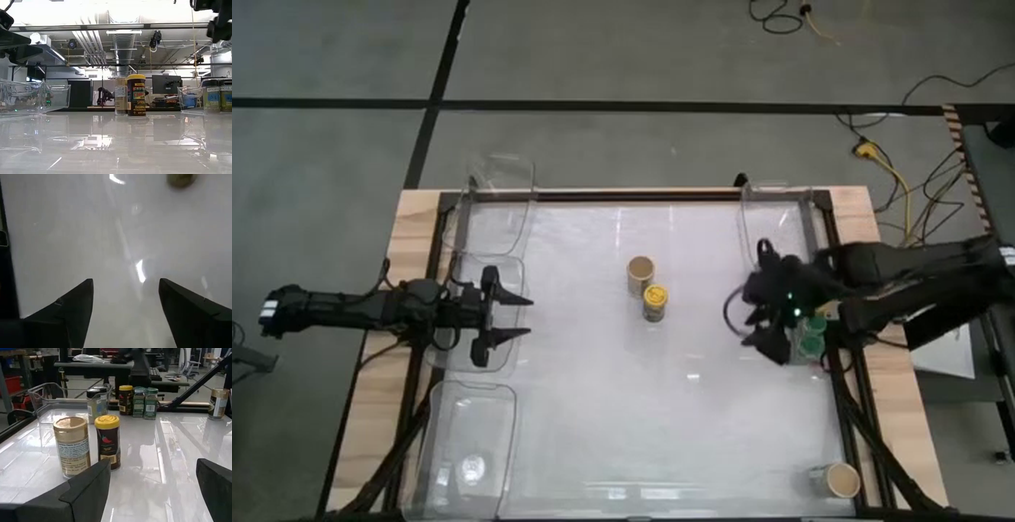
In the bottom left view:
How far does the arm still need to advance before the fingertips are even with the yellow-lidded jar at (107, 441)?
about 22.6 cm
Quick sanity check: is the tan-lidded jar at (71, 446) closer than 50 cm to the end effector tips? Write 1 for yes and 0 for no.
1
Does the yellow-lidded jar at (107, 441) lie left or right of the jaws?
left
